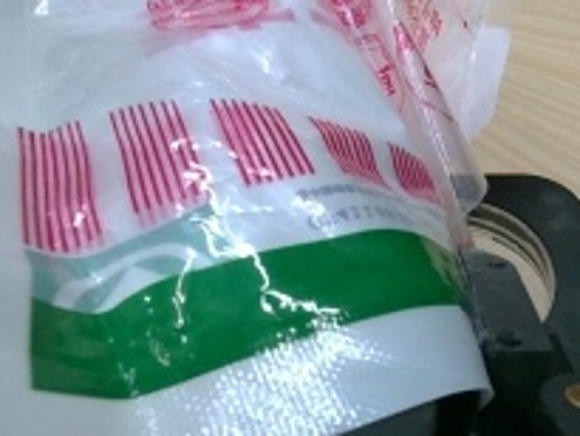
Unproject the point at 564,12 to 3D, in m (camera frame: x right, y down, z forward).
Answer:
(0.169, -0.128, 0.366)

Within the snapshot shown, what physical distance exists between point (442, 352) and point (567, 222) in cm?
8.5

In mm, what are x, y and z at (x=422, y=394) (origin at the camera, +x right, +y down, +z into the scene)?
(15, 21, 69)

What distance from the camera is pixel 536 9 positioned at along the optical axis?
14.77 inches

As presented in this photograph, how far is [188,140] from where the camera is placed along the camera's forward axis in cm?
8.5

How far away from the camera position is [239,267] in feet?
0.253

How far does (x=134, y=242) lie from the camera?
8.1cm

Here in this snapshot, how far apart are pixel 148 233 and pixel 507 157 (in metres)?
0.239

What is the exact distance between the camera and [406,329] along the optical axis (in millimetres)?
74

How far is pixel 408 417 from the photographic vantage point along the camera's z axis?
6.6cm

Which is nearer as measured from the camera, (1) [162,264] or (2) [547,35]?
(1) [162,264]

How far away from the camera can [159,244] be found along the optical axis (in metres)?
0.080

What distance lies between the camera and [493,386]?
74 millimetres

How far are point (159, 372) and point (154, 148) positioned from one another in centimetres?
2.9

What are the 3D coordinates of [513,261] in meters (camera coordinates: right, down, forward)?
(0.059, 0.011, 0.155)

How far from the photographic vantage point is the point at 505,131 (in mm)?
298

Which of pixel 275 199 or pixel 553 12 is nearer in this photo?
pixel 275 199

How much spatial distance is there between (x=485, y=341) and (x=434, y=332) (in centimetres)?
1.0

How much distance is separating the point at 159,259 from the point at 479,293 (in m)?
0.047
